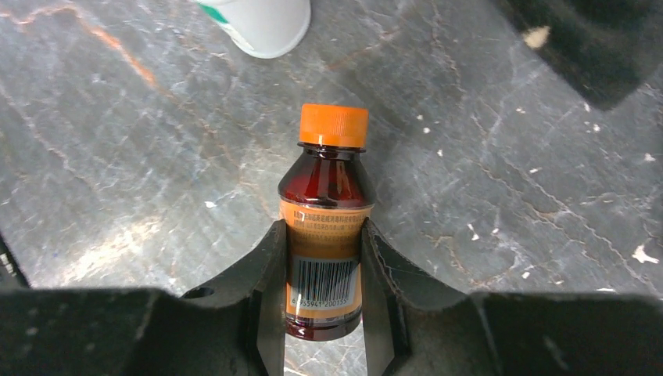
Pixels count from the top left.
the orange cap length estimate: 2.7 cm.
the orange cap width estimate: 1.5 cm.
deeper of the orange cap and the white bottle: The white bottle.
